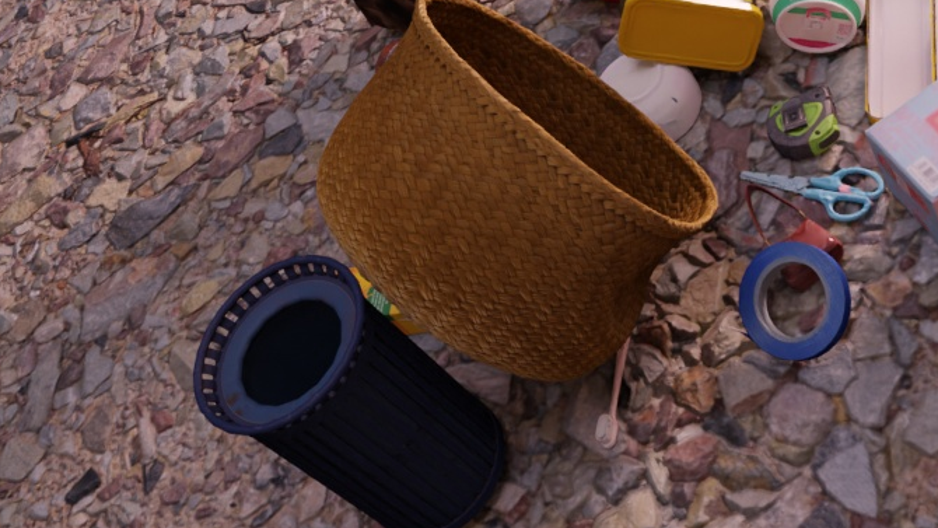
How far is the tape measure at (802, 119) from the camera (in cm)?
114.7
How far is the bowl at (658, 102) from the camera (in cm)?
123.1
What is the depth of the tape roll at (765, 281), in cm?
103.1
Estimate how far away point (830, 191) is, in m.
1.115
